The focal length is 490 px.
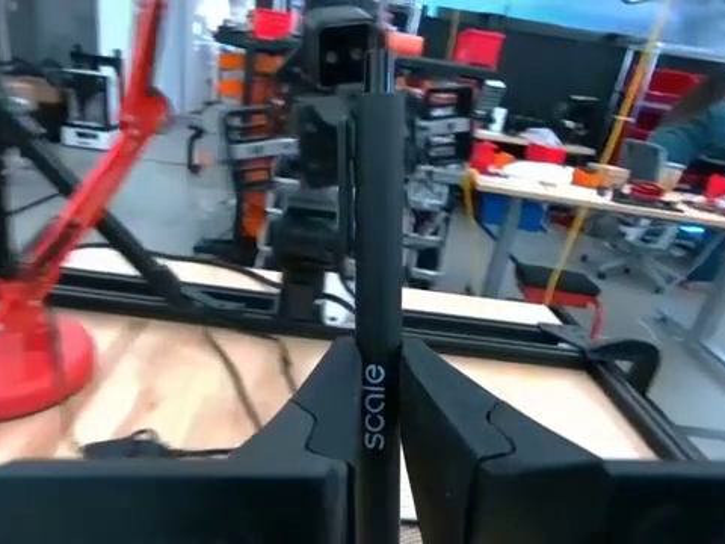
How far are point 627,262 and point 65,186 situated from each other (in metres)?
3.796

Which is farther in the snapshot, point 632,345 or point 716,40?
point 716,40

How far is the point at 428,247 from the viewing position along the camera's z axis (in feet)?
7.279

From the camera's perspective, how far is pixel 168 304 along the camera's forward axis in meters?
0.564

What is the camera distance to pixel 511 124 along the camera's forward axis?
4.262 metres

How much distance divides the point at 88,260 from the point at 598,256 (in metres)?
3.688

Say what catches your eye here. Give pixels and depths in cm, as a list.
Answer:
- slim black pen (372, 227): 9.1 cm

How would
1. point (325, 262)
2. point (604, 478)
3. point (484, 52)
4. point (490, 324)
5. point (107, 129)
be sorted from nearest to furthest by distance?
point (604, 478) → point (325, 262) → point (490, 324) → point (484, 52) → point (107, 129)

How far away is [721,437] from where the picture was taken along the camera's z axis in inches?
78.81

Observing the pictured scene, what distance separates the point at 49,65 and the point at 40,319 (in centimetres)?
514.1

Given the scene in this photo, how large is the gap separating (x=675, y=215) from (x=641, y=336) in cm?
84.4

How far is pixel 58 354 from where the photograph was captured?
0.427 m

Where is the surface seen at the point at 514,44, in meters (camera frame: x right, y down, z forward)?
(1.227, -1.852, 4.070)

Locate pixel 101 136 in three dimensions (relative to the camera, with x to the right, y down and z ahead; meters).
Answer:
(-2.551, -1.324, 4.588)

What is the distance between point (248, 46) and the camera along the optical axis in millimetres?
2205

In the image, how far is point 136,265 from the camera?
0.536m

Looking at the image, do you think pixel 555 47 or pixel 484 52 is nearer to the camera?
pixel 484 52

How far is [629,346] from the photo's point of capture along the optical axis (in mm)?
613
